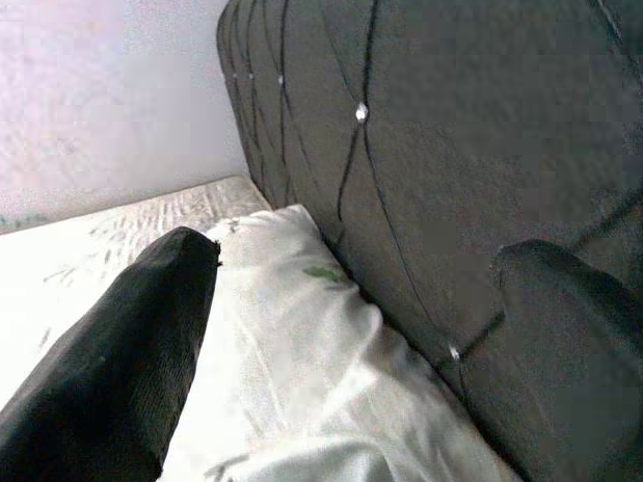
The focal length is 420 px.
camera to the spot at 35,257 distance pls
A: 1.80 metres
B: 0.40 metres
C: 1.09 metres
D: 0.66 metres
C
How far off is the spot at 35,257 from the spot at 584,399?
A: 1.28 metres
B: 1.84 metres
A
Depth comparison between the spot at 302,335 and the spot at 478,106: which is farther?
A: the spot at 302,335
B: the spot at 478,106
A
Is the distance from the camera to the spot at 540,109 smaller than the distance from the camera to the spot at 176,207?
A: Yes
B: No
A
The spot at 584,399 or the spot at 455,230, which one's closer?
A: the spot at 455,230
B: the spot at 584,399
B
What's the straight distance from the spot at 478,106 over to the spot at 455,230?
A: 0.08 metres
B: 0.02 metres
C: 0.04 metres
D: 0.15 metres
A
